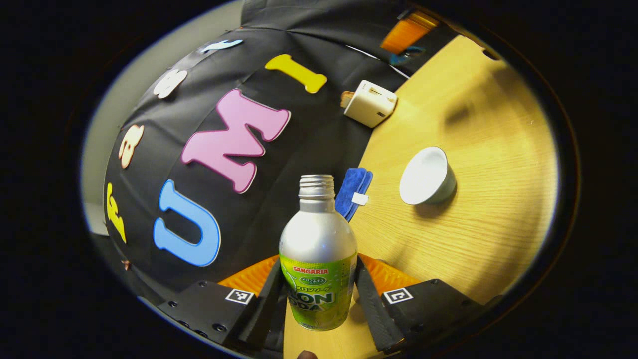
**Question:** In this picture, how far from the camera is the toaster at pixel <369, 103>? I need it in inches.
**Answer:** 17.5 in

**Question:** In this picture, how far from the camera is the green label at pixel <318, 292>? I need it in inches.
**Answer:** 3.5 in

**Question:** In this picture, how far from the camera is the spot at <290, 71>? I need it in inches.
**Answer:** 18.2 in

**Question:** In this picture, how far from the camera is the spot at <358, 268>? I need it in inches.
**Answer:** 4.4 in

